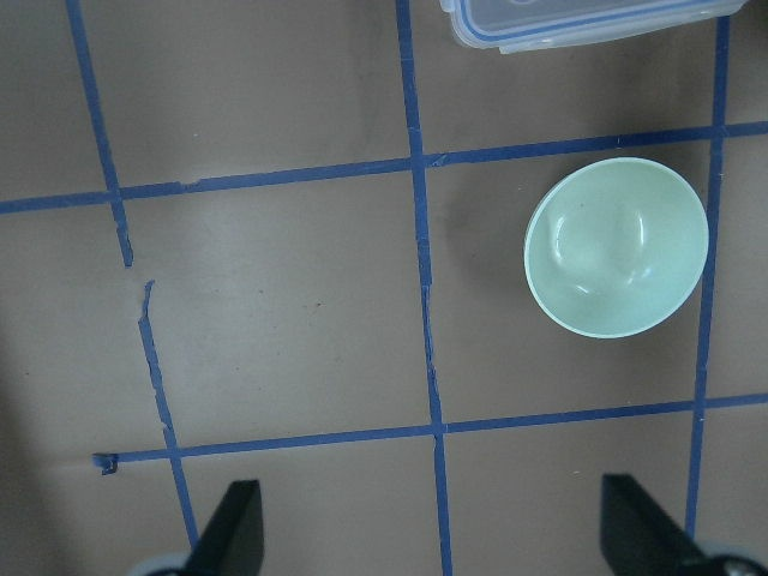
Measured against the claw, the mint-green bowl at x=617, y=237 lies right.
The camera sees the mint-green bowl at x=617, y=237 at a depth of 46 cm.
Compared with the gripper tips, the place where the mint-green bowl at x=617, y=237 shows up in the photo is higher.
